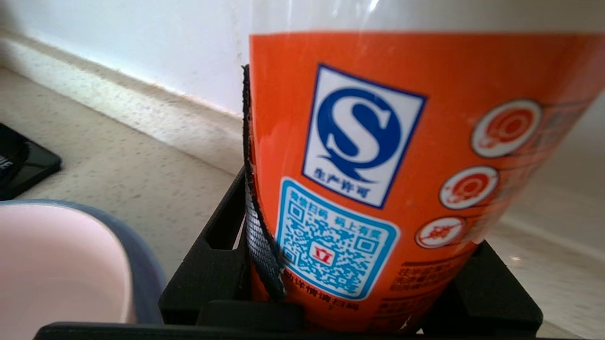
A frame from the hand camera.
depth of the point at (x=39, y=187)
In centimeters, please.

22.8

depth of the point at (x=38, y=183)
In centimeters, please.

23.0

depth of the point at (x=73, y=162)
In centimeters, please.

25.2

